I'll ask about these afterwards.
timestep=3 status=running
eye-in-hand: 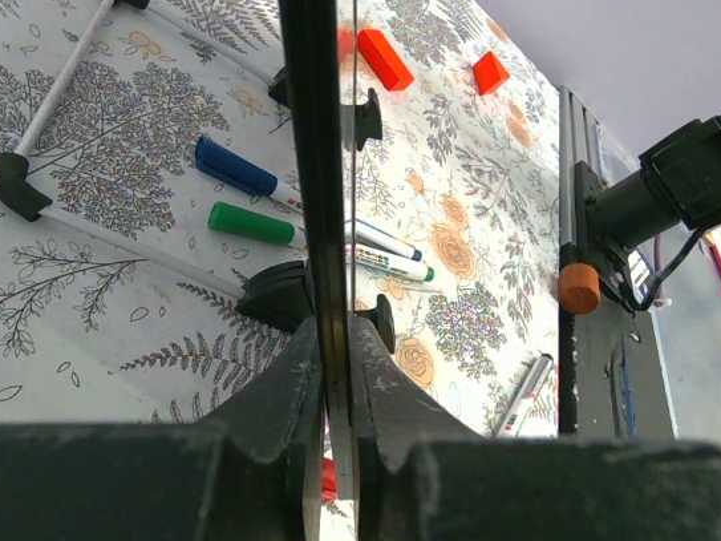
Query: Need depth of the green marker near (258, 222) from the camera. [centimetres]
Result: It's about 26.1 centimeters away.
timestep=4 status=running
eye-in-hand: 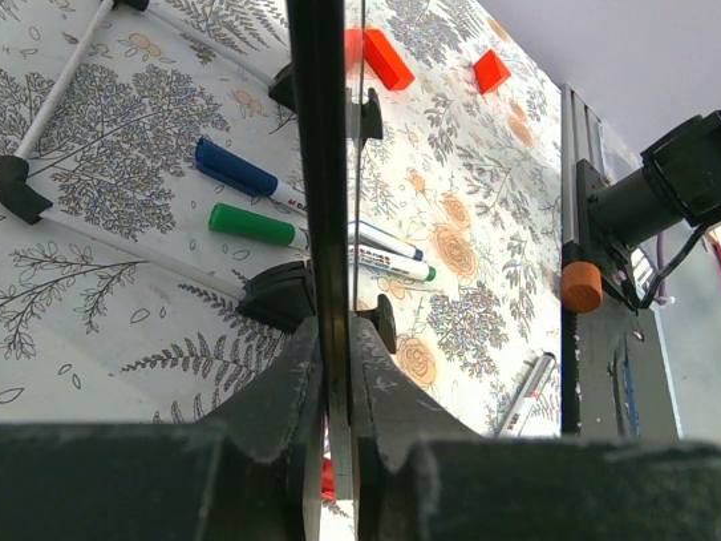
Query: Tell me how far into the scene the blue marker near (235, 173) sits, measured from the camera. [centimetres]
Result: Depth: 26.8 centimeters.
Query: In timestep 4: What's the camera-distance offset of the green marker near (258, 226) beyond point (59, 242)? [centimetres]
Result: Roughly 6.0 centimeters farther from the camera.
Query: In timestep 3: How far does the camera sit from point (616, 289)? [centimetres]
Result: 51.4 centimeters or so.
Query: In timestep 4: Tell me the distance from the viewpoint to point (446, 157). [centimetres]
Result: Maybe 44.2 centimeters.
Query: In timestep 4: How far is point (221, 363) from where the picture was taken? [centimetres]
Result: Point (221, 363) sits about 22.1 centimeters away.
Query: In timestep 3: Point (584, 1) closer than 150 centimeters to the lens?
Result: yes
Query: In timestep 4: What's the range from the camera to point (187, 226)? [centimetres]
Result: Somewhere near 24.3 centimeters.
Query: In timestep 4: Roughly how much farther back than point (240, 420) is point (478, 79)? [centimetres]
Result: It's 49.4 centimeters deeper.
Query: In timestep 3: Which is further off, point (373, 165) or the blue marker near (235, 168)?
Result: That's point (373, 165).
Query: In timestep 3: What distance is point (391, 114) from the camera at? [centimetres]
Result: About 41.9 centimeters.
